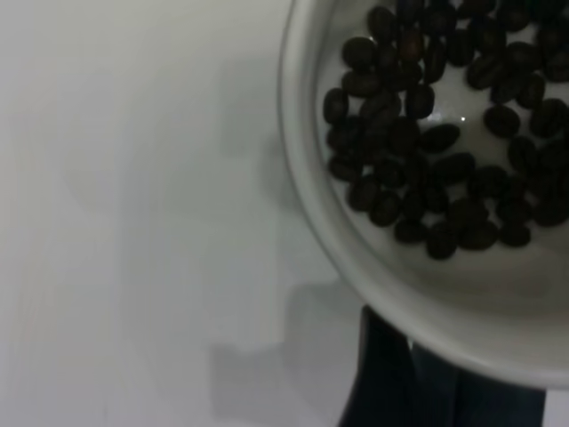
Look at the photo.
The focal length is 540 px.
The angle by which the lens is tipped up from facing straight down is 15 degrees.
